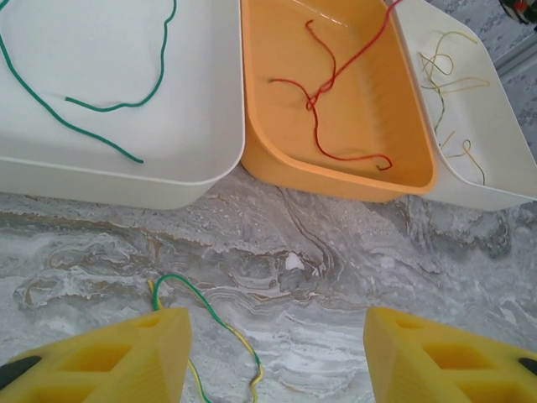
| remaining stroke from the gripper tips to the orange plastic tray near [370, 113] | 41 cm |
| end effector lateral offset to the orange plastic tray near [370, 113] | right 13 cm |
